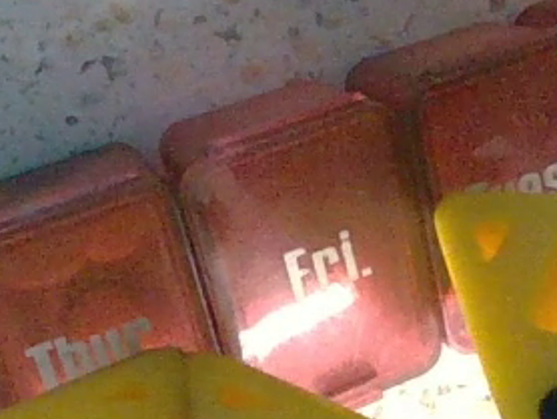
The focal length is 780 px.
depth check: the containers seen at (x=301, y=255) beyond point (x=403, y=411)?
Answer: no
